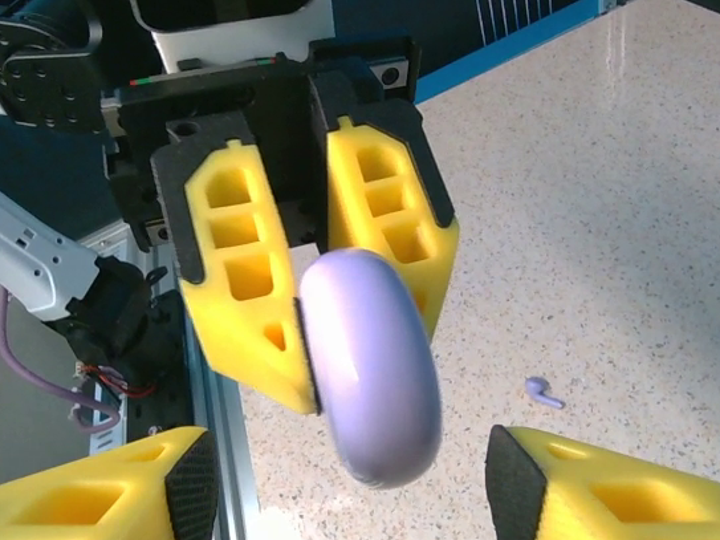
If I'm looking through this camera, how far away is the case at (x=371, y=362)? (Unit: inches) Around 3.7 inches.
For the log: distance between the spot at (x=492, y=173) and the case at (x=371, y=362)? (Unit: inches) Around 21.4 inches.
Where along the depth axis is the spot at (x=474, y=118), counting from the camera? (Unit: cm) Around 67.6 centimetres.
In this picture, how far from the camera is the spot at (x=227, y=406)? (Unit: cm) Around 51.3 centimetres.
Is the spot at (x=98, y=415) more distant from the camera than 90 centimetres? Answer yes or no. No.
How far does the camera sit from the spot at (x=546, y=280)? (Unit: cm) Around 48.8 centimetres.
